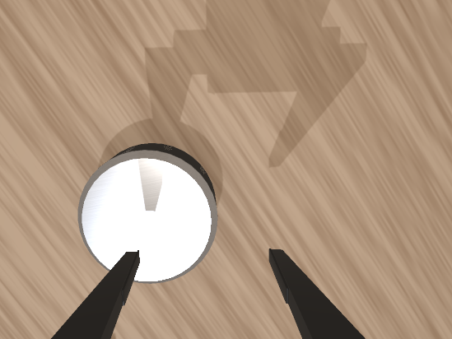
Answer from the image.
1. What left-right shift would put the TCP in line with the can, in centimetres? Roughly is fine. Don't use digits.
Left: three centimetres
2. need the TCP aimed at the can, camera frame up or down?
Up
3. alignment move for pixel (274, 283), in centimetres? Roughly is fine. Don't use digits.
Right: five centimetres, down: six centimetres
